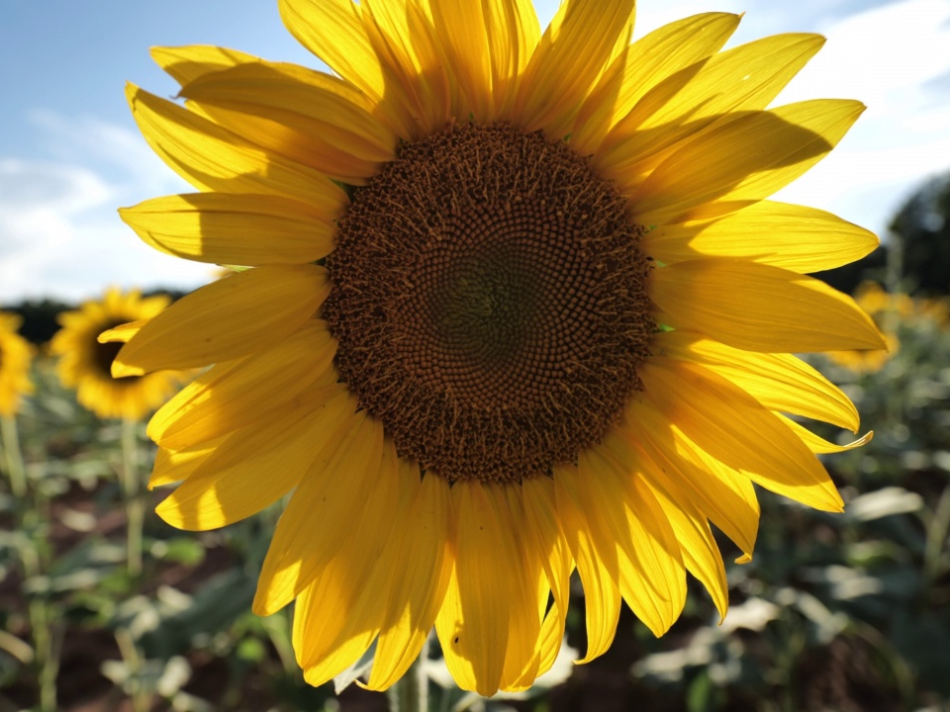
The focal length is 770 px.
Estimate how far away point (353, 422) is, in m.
0.286
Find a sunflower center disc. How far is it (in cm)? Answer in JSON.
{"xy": [490, 303], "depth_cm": 28.7}
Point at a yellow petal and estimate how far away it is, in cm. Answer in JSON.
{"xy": [350, 586], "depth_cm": 27.2}
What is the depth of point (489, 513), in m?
0.290
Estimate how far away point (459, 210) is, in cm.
27.6
